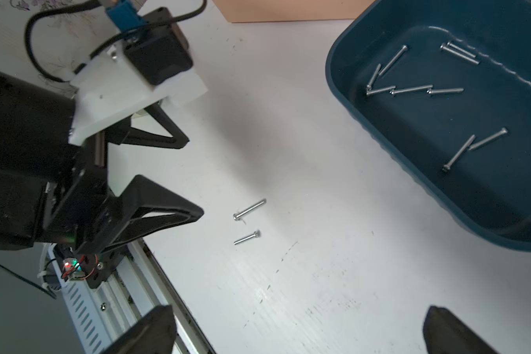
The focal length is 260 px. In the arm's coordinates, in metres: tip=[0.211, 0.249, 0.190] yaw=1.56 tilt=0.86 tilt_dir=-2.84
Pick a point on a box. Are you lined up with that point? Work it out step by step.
Box: at (518, 180)
Going straight down, the gripper lands at: (358, 290)
Error right in the picture ≈ 0.150 m
Error up in the picture ≈ 0.089 m
Picture right, in the arm's axes = (cos(yaw), sin(yaw)) = (cos(1.56), sin(1.56)) = (0.011, 1.000)
Picture up, in the arm's axes = (-sin(yaw), cos(yaw)) = (-1.000, 0.011)
Move = error right × picture right + error up × picture up = 0.150 × (0.011, 1.000) + 0.089 × (-1.000, 0.011) = (-0.087, 0.151) m
Target = tip + move = (0.211, 0.249) + (-0.087, 0.151) = (0.124, 0.400) m
Distance to move = √((-0.087)² + 0.151²) = 0.174 m
Lined up (within 0.02 m)? 0.174 ≥ 0.02, so no
